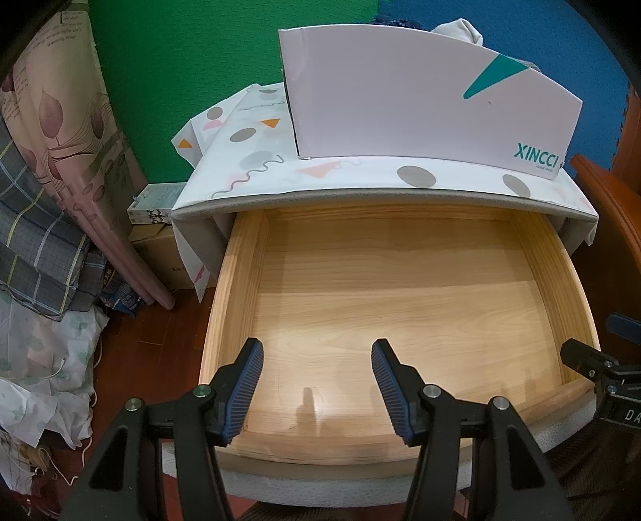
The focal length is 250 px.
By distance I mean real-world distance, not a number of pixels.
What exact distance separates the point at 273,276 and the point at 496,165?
279 millimetres

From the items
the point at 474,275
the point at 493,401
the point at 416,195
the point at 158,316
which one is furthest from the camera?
the point at 158,316

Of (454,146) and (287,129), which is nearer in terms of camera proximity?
(454,146)

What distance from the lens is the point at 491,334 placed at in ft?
0.751

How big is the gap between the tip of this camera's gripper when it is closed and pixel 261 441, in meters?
0.088

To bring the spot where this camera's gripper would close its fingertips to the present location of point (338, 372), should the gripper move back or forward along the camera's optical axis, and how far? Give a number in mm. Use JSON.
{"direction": "forward", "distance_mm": 102}

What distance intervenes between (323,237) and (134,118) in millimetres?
568

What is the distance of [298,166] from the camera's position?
0.185 metres

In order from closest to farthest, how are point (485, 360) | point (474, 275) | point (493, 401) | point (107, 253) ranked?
point (493, 401)
point (485, 360)
point (474, 275)
point (107, 253)

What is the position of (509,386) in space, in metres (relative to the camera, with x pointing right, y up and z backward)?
(0.216, -0.124, -0.193)

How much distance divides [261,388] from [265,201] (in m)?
0.178

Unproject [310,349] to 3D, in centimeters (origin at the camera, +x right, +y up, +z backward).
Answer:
(-0.7, -7.6, -24.7)

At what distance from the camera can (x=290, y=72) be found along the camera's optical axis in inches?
5.04

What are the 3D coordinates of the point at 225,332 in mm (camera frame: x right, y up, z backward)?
(-77, -48, -194)

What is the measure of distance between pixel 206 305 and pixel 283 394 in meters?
0.507

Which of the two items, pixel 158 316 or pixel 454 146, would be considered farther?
pixel 158 316

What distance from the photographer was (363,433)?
0.197m

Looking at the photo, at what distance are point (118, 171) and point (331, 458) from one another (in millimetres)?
658

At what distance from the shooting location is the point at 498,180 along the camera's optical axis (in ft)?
0.535

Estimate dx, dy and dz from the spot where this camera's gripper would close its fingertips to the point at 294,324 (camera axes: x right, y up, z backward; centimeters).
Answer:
(-2.5, -1.8, -13.3)

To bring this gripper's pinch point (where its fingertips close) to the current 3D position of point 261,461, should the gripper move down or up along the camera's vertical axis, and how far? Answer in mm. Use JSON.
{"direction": "down", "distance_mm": 91}

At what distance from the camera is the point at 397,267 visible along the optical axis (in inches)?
11.50

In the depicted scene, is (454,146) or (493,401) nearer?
(493,401)

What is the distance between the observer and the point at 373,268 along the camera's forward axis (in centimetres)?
29.5

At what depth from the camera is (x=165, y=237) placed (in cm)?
49.0

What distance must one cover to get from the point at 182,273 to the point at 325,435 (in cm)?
57.4

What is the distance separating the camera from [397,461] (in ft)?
0.404
